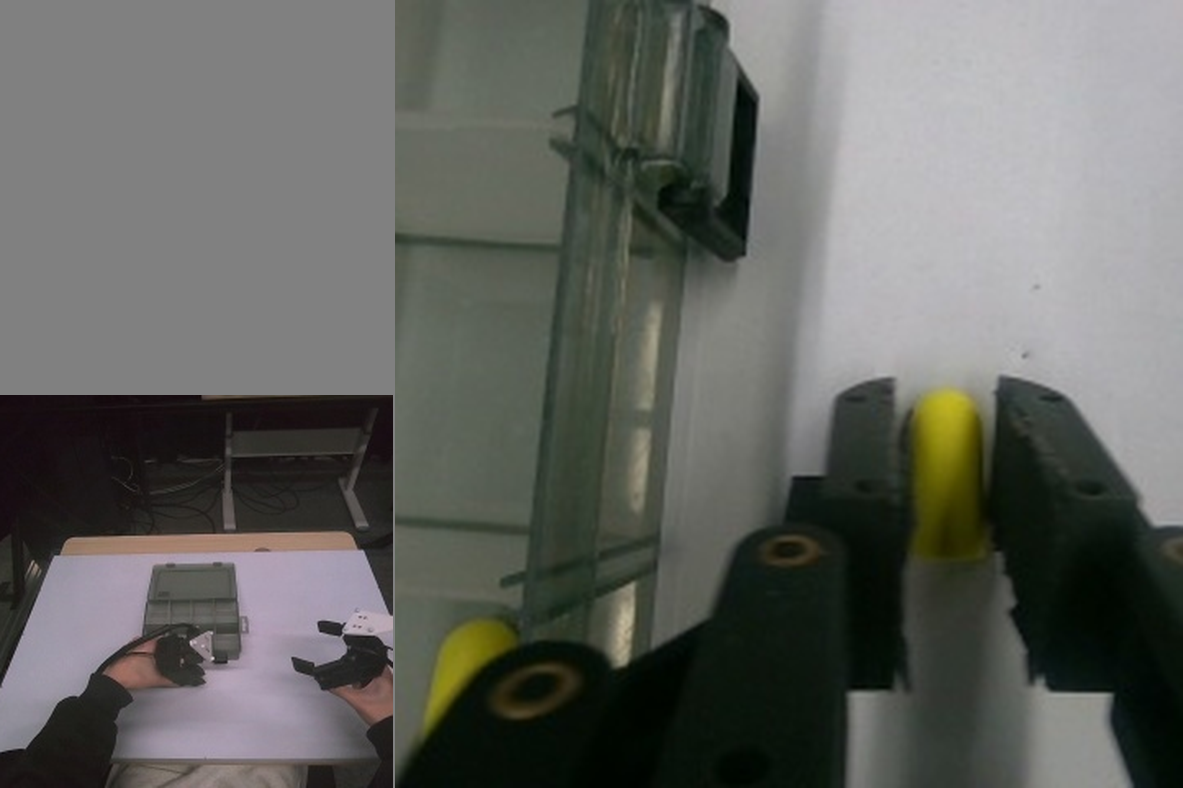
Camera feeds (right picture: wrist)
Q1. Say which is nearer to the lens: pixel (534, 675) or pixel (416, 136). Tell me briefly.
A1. The closer one is pixel (534, 675).

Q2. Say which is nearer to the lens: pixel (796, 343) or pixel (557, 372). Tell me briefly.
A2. The closer one is pixel (557, 372).

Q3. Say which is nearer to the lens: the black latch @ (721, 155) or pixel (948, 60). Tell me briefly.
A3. The closer one is the black latch @ (721, 155).

